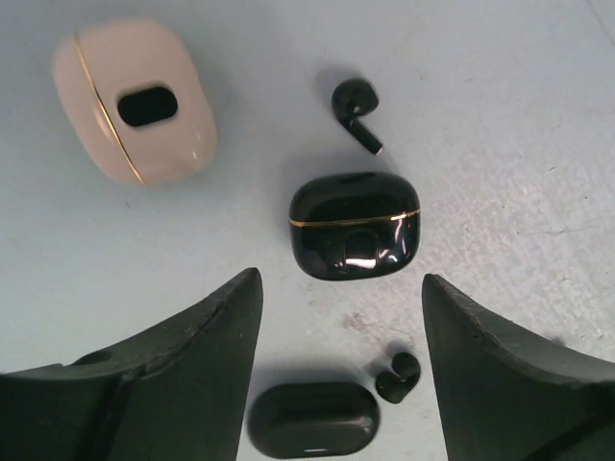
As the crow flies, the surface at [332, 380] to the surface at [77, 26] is 19 centimeters.
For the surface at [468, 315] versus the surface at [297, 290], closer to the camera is the surface at [468, 315].
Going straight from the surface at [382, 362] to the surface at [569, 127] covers 14 centimeters.
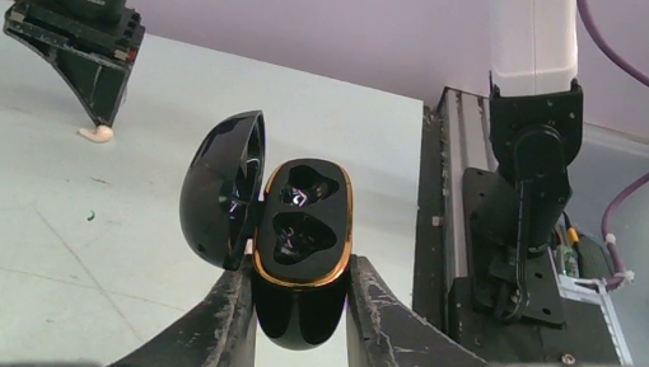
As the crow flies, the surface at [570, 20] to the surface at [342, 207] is 29 centimeters.
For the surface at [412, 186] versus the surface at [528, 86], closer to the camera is the surface at [528, 86].
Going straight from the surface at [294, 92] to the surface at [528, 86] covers 34 centimeters.
